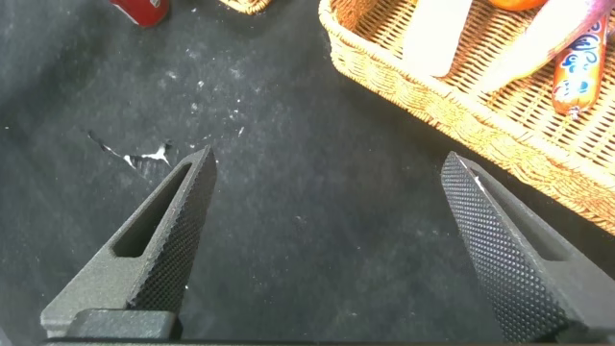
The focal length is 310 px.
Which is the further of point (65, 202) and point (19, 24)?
point (19, 24)

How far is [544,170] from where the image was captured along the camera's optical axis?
0.220 m

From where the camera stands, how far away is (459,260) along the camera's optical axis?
0.250m

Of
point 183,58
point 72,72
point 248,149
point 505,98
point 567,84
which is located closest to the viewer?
point 567,84

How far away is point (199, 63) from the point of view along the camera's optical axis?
14.35 inches

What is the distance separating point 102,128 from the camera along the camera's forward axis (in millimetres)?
376

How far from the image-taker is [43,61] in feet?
1.412

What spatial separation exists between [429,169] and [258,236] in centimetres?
16.7

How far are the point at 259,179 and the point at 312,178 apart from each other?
5.4 centimetres

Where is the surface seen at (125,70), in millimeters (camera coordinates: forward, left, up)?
(390, 227, 133)

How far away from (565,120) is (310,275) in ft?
0.806

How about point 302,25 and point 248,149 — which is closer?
point 248,149

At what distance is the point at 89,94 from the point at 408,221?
411 millimetres

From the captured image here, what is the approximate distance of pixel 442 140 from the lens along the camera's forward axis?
27.7 centimetres

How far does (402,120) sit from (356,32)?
0.104 metres

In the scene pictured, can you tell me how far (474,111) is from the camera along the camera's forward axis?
0.214m

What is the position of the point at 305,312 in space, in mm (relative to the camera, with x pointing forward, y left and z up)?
(270, 0, -118)

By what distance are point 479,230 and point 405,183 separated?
0.574ft

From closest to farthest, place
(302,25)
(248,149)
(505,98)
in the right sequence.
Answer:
(505,98)
(248,149)
(302,25)

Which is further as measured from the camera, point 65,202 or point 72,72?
point 72,72

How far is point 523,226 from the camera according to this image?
93 mm

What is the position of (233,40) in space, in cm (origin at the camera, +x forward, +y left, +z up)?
(36.1, 8.3, 15.7)

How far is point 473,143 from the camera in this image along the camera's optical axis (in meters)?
0.258
